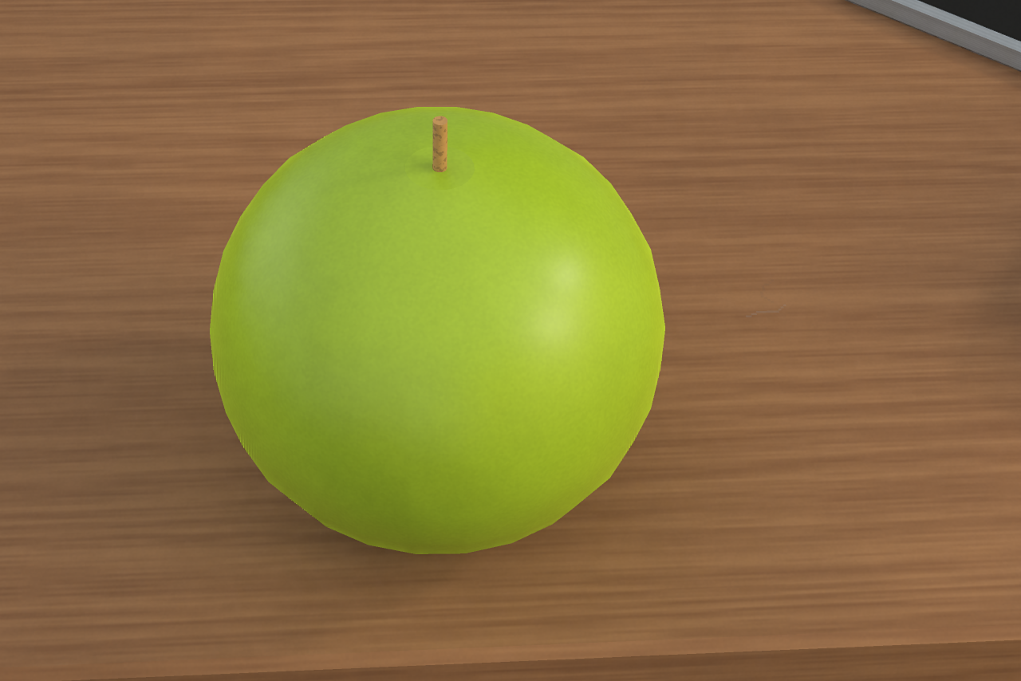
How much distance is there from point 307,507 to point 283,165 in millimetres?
62

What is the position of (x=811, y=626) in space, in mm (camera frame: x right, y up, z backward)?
(56, -53, -373)

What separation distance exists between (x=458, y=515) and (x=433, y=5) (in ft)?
0.67

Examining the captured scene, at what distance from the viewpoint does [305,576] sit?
37.8 cm

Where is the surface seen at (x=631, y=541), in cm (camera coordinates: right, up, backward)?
(2.3, -3.9, -38.7)

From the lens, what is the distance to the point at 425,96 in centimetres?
48.6

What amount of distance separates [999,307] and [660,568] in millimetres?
109

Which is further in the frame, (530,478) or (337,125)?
(337,125)

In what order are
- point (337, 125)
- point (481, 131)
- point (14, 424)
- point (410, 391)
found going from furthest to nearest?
point (337, 125) > point (14, 424) > point (481, 131) > point (410, 391)

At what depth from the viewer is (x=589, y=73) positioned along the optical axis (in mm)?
495

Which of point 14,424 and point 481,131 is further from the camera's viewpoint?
point 14,424

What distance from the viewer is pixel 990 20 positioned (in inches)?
19.78

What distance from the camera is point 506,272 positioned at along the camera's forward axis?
335 millimetres

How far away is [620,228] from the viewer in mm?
354

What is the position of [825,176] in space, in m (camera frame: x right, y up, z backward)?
(0.074, 0.038, -0.469)

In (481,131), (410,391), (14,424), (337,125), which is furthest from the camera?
(337,125)

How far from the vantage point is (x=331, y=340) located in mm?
334

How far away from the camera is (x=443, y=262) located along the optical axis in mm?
333

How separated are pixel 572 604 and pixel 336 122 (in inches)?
6.03

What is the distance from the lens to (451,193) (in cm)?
34.1

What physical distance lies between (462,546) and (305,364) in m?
0.05

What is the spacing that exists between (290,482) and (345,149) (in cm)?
5.9

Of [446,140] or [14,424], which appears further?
[14,424]
